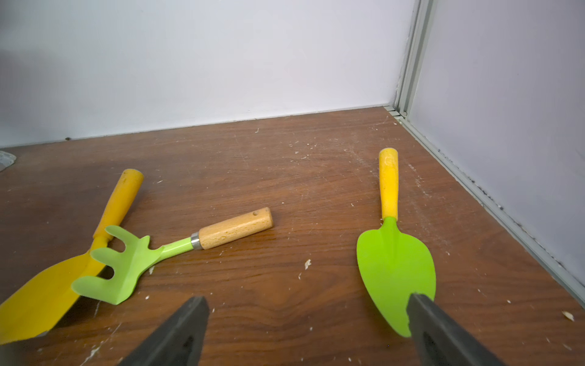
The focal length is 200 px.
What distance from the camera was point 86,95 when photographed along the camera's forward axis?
455 mm

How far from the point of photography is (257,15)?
0.405m

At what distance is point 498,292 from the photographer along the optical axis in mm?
194

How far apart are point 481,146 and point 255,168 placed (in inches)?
13.81

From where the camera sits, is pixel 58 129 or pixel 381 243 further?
pixel 58 129

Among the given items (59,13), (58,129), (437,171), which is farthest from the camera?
(58,129)

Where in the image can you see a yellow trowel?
(41, 298)

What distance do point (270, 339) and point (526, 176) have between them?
33.9 cm

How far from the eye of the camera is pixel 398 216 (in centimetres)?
26.5

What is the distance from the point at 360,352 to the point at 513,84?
1.112ft

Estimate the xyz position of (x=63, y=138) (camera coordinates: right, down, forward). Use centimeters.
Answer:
(-58.2, -10.4, 50.3)

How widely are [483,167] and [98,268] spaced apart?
0.504 meters

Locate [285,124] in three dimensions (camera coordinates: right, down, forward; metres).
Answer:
(-0.034, -0.130, 0.483)

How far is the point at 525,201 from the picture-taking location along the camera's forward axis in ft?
0.826

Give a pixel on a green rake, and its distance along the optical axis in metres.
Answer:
[126,266], 0.215 metres

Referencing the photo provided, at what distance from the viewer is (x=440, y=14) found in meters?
0.366

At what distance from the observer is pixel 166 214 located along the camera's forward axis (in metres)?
0.283

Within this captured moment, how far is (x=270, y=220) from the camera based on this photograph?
241mm

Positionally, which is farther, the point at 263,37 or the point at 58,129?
the point at 58,129
